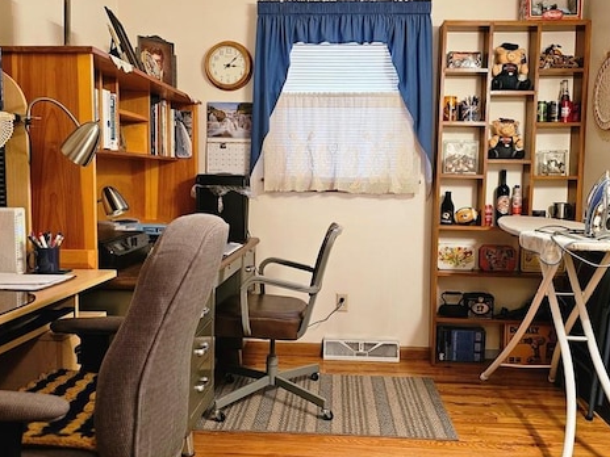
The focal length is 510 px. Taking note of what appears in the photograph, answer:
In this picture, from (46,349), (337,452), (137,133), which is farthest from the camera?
(137,133)

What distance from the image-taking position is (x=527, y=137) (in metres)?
3.13

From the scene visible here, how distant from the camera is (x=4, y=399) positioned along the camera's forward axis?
1.04m

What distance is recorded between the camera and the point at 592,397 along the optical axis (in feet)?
8.17

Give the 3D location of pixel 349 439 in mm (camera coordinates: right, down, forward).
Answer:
(195, 934, 2290)

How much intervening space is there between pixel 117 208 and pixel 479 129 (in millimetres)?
2200

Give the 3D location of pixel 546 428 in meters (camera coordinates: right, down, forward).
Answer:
(1.13, 0.93, 2.40)

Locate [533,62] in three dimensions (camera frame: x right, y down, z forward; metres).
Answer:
(1.39, -1.02, 3.09)

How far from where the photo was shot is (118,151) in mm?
2322

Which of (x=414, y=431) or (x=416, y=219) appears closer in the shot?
(x=414, y=431)

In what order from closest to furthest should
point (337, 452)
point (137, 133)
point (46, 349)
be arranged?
1. point (46, 349)
2. point (337, 452)
3. point (137, 133)

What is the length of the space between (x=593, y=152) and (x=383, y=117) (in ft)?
4.04

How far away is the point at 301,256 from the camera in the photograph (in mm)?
3326

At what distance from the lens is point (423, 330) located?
331 centimetres

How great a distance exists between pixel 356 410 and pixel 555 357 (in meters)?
1.18

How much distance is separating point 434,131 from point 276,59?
42.4 inches

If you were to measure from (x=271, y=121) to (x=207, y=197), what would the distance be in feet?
2.16

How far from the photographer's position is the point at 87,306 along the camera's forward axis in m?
2.09

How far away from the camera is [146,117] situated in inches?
109

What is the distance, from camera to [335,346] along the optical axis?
3.29m

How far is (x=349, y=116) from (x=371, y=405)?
169cm

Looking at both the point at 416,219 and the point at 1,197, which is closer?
the point at 1,197

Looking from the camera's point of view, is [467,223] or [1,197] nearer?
[1,197]
